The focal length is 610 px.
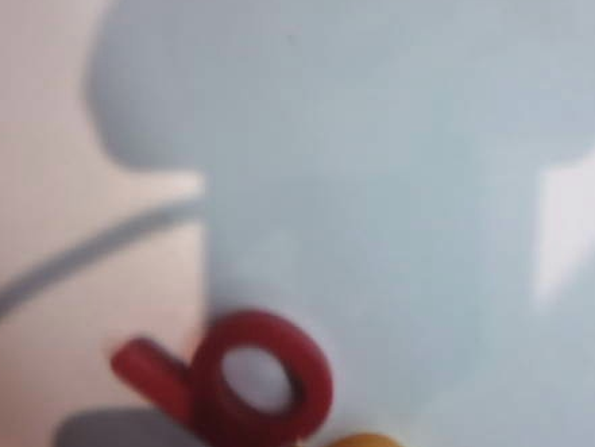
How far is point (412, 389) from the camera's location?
0.10 meters

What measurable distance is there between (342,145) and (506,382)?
46mm

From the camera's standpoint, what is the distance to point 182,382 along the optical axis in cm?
9.5

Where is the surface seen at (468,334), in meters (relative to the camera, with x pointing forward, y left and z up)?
(0.095, -0.027, -0.018)

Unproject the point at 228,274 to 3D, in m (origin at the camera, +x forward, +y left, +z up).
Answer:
(0.095, 0.010, -0.008)

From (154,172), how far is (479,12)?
0.173ft

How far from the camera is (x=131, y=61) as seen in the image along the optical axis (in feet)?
0.30

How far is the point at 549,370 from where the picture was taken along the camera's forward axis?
0.10 meters

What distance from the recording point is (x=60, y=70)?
0.09m

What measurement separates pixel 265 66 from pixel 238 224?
23mm

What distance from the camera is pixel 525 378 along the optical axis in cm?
9.5

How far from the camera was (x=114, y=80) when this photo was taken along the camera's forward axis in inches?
3.60

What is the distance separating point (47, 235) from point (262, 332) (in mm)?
35

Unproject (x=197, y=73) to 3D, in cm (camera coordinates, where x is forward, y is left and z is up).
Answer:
(9.1, 1.4, 2.1)

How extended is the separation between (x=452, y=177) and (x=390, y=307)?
2.2 cm

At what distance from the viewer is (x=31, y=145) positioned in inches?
3.66

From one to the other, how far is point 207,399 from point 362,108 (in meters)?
0.05

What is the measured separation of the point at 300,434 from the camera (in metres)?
0.09
